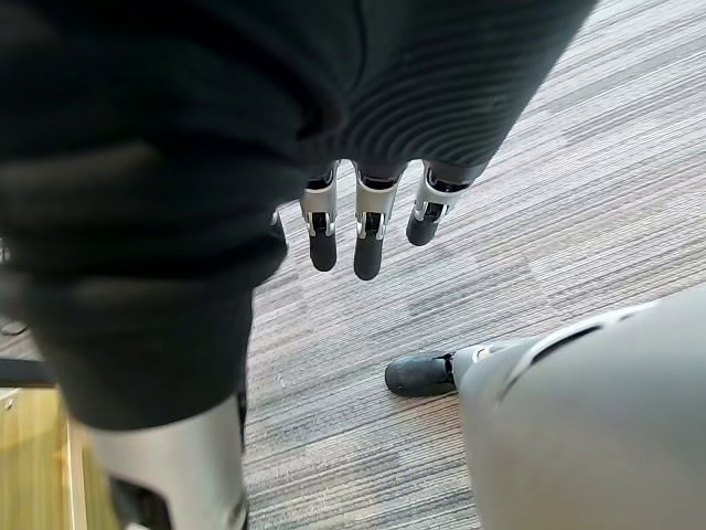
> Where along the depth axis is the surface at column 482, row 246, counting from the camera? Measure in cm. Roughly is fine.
55 cm.
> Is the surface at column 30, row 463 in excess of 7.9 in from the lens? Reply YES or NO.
YES.
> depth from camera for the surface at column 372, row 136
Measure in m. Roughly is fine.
0.07 m.
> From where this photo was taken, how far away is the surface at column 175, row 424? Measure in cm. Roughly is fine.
5 cm.
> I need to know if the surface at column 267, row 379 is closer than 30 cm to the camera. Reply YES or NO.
NO.
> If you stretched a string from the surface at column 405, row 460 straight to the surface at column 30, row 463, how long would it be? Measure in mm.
458 mm.
